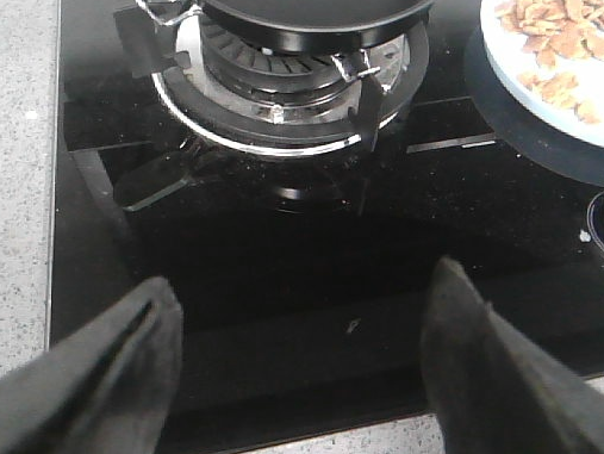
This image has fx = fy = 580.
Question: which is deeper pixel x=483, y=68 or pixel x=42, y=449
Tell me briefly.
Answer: Pixel x=483, y=68 is the more distant one.

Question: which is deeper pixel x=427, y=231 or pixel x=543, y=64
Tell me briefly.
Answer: Pixel x=543, y=64 is the more distant one.

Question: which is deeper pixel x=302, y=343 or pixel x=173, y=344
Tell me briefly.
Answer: Pixel x=302, y=343 is the more distant one.

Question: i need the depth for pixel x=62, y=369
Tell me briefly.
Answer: 8.0 centimeters, roughly.

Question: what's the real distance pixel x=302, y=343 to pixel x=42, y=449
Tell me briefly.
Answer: About 22.5 centimeters.

